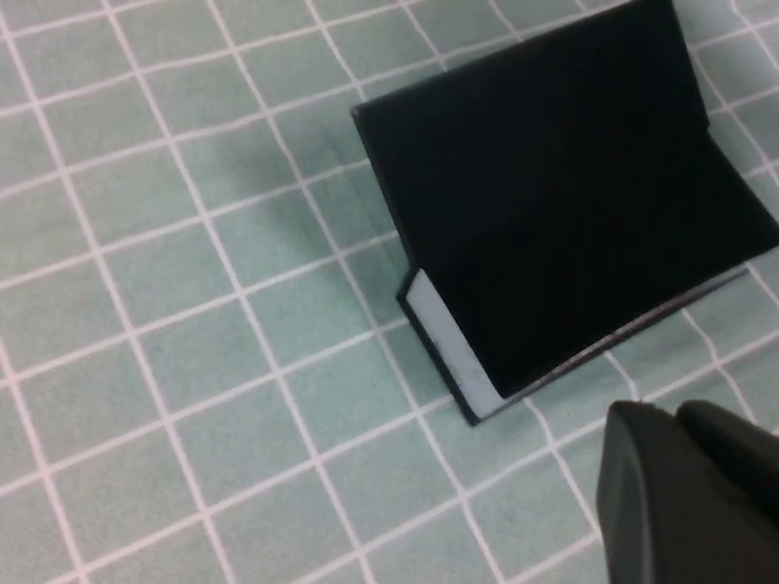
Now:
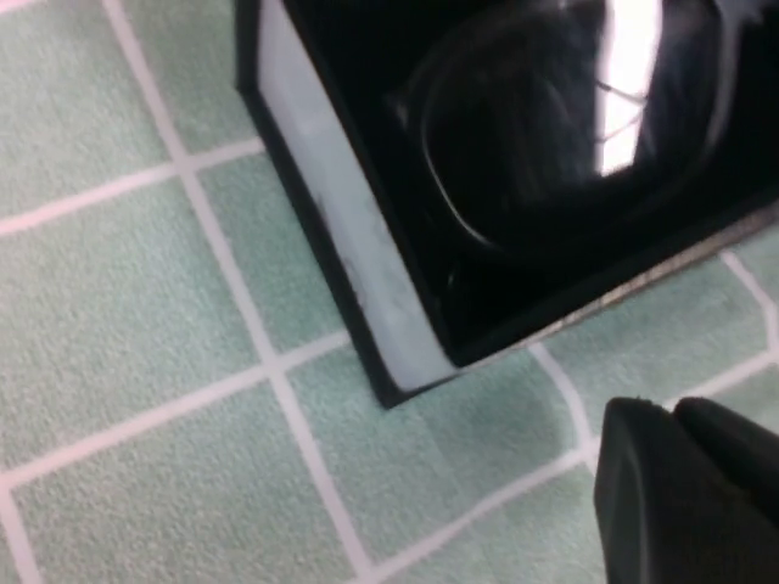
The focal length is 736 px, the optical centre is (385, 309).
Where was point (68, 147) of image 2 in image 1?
[333, 326]
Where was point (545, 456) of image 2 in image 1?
[534, 449]
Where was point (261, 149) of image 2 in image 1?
[407, 322]
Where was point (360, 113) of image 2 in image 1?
[456, 315]
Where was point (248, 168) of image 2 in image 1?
[402, 330]
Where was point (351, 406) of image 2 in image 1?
[451, 428]
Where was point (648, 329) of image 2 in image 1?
[577, 394]
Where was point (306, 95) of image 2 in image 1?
[434, 307]
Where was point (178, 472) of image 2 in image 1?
[385, 454]
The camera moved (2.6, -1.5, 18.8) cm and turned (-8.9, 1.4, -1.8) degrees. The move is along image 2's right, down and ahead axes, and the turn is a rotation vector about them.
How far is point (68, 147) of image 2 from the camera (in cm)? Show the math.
Match in image 1: (333, 326)
Lens distortion: small
Corrected for the turn = (333, 326) rotated by (8.9, -1.4, 1.8) degrees = (316, 209)
Parallax in x = 316 − 68 = 248 px
Pixels from centre = 316 − 385 = -69 px
Depth = (focal length × move right − pixels from centre × move ahead) ÷ parallax = (736 × 2.6 − (-69) × 18.8) ÷ 248 = (1913.6 − (-1297.2)) ÷ 248 = 3210.8 ÷ 248 = 12.9 cm
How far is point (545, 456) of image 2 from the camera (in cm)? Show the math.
Match in image 1: (534, 449)
Lens distortion: small
Corrected for the turn = (534, 449) rotated by (8.9, -1.4, 1.8) degrees = (510, 337)
Parallax in y = 337 − 456 = -119 px
Pixels from centre = 337 − 309 = 28 px
Depth = (focal length × move down − pixels from centre × move ahead) ÷ parallax = (736 × (-1.5) − 28 × 18.8) ÷ (-119) = (-1104 − 526.4) ÷ (-119) = -1630.4 ÷ (-119) = 13.7 cm
